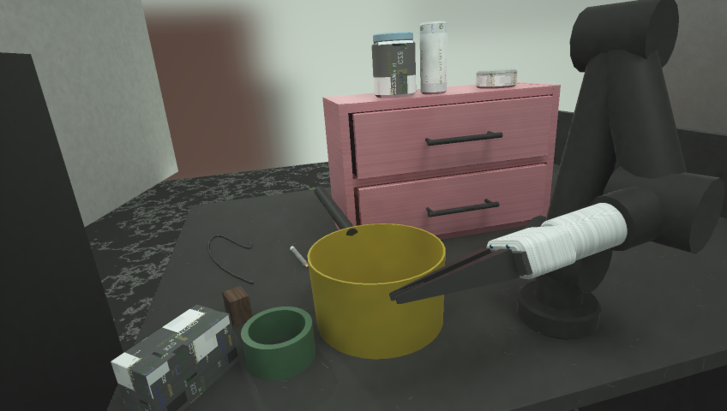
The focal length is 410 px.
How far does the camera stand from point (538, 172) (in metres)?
0.888

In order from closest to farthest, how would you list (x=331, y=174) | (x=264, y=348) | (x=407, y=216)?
(x=264, y=348)
(x=407, y=216)
(x=331, y=174)

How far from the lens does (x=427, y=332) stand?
56.6 cm

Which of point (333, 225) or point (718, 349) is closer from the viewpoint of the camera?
point (718, 349)

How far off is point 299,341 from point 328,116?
0.508m

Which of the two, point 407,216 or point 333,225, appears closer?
point 407,216

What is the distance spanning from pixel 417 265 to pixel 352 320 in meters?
0.189

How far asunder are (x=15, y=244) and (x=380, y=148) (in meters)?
0.780

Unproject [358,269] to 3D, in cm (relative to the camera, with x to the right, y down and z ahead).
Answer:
(-0.8, 11.0, 71.7)

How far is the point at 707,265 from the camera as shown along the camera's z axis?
2.390 feet

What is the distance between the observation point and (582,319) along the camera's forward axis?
1.816 feet

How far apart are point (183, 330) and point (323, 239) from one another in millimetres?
237

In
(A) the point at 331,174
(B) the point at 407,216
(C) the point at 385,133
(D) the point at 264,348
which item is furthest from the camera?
(A) the point at 331,174

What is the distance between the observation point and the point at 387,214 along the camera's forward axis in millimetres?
833

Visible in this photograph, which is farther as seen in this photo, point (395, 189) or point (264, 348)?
point (395, 189)

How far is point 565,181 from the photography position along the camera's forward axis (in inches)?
21.62

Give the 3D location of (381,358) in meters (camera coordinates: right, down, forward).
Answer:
(0.025, 0.204, 0.553)

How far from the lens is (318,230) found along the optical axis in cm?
98.7

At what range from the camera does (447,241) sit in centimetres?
88.8

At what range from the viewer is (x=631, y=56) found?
0.492 meters

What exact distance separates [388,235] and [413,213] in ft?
0.531

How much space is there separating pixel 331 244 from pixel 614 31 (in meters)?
0.480

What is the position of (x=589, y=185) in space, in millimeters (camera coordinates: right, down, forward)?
(289, -26, 531)
